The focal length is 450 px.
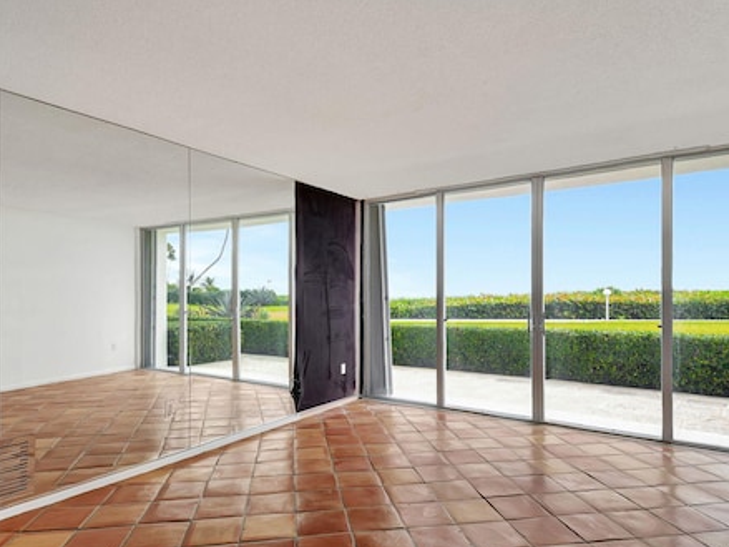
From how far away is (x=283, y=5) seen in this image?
1858mm

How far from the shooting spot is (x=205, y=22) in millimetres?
1965

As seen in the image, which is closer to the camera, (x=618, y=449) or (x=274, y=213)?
(x=618, y=449)

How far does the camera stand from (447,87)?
8.49 ft

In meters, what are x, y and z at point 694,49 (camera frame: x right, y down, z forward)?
(1.58, -1.07, 2.22)

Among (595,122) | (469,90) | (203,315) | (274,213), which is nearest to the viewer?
(469,90)

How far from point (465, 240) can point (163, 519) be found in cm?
379

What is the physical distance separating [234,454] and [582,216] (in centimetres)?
378

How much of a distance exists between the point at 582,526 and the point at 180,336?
10.1 feet

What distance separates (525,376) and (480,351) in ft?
1.70

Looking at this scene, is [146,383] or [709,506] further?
[146,383]

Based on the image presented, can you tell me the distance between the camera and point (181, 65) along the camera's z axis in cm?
233

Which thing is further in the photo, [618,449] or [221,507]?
[618,449]

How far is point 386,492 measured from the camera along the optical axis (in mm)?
2850

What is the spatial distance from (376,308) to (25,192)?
3714 millimetres

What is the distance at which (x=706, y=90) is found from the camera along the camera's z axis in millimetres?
2686

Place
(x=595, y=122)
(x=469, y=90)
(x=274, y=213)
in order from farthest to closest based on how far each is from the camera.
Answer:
(x=274, y=213) > (x=595, y=122) > (x=469, y=90)

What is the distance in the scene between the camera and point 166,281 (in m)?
3.65

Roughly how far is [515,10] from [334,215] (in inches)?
141

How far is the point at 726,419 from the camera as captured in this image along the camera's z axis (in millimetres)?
3688

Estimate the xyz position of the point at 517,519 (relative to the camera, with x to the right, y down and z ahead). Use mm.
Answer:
(853, 1379, 2504)

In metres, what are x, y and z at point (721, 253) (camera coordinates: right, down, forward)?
(2.90, -0.16, 3.73)

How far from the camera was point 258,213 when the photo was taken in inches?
186
